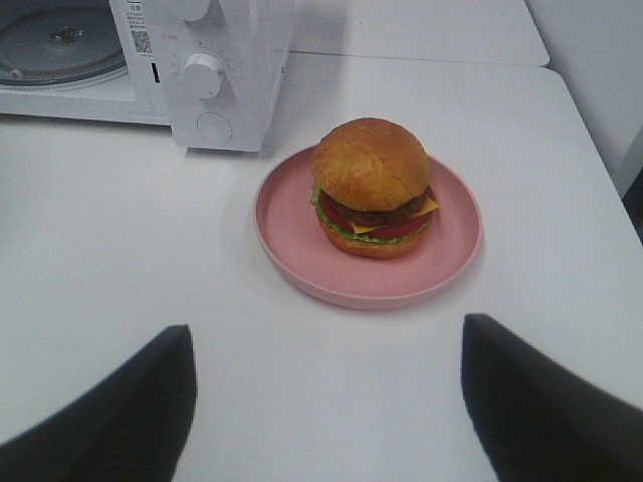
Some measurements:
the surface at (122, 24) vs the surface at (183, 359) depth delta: 33.2 centimetres
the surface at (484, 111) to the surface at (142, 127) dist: 40.9 centimetres
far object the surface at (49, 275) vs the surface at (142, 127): the surface at (142, 127)
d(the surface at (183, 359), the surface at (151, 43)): 40.8 centimetres
